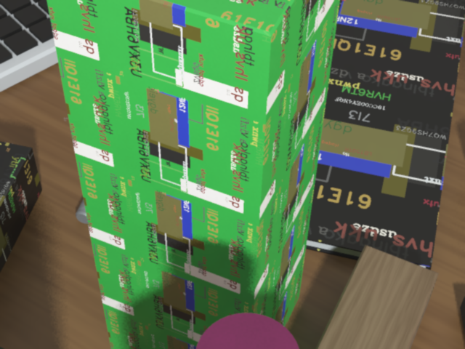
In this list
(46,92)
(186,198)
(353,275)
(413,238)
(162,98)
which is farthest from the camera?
(46,92)

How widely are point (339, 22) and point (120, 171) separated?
0.310m

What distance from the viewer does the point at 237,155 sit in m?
0.276

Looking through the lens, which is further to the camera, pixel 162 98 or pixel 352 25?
pixel 352 25

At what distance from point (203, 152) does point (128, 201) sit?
0.175 feet

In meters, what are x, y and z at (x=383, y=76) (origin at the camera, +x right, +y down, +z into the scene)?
(0.096, -0.062, 0.547)

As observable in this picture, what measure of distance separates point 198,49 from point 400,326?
205mm

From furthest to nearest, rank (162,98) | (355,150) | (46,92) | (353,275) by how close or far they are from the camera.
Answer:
(46,92)
(355,150)
(353,275)
(162,98)

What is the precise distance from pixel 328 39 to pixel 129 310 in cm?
15.7

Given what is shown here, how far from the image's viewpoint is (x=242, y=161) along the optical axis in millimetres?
277

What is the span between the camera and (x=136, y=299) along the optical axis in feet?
1.231

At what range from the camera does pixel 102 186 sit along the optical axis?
32.3 centimetres

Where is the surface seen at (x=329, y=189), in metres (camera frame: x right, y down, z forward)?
(0.055, 0.008, 0.485)

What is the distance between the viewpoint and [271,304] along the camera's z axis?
0.375 metres

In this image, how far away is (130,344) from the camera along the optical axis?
0.411 m

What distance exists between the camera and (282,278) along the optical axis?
38.1 cm

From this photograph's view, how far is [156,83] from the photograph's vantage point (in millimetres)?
268

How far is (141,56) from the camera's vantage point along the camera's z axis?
0.262 meters

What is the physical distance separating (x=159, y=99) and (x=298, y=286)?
0.622 ft

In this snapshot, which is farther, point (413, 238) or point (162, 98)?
point (413, 238)

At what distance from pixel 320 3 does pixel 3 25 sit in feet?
1.113

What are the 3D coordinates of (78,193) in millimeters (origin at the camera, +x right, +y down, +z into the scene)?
(-88, 11, 492)
